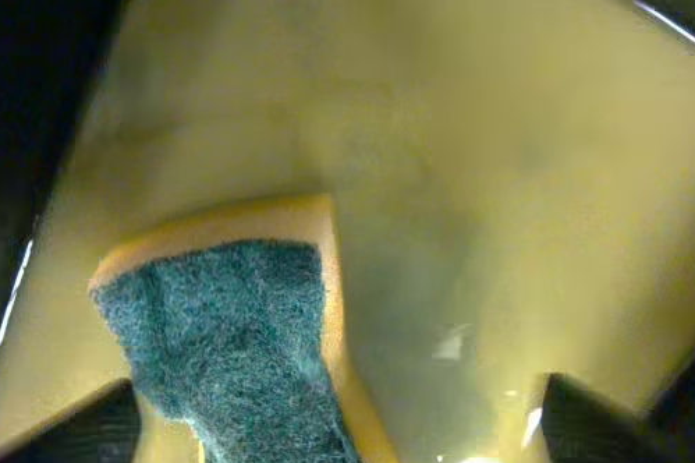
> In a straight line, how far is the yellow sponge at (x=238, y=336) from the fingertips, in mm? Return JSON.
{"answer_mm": 25}
